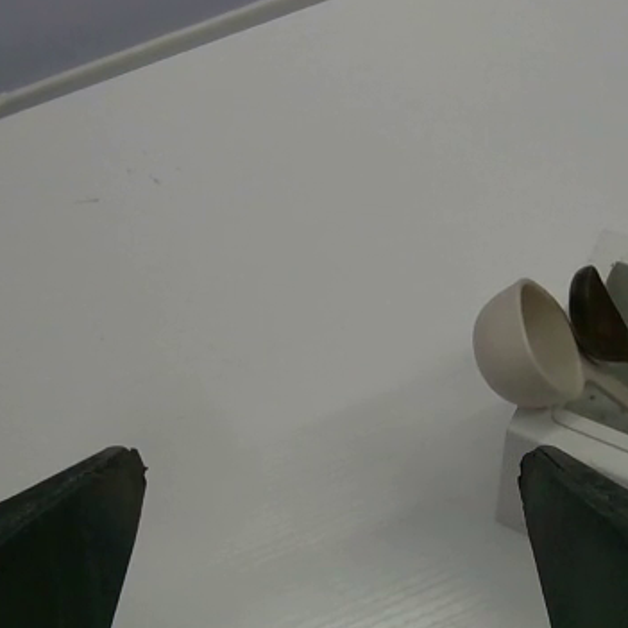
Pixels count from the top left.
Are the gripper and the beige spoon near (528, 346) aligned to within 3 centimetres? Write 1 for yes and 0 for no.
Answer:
0
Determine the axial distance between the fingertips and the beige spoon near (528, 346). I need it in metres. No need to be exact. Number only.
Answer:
0.08
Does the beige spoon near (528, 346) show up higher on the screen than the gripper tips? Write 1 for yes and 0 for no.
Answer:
1
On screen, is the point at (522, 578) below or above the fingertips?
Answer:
below
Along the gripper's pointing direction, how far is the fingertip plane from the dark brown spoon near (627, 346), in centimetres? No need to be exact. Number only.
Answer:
11
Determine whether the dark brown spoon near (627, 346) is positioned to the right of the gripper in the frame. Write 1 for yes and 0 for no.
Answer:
1
